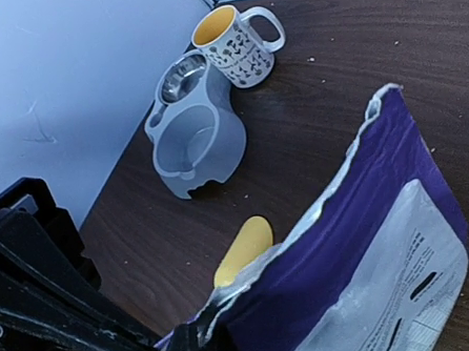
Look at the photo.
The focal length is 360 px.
The mug at pixel <225, 37> measures 13.5 centimeters across.
The photo places the mug at pixel <225, 37> at a depth of 50.6 centimeters.
The vector from the bag at pixel <334, 317> to the mug at pixel <225, 37> has a length of 45.2 centimeters.
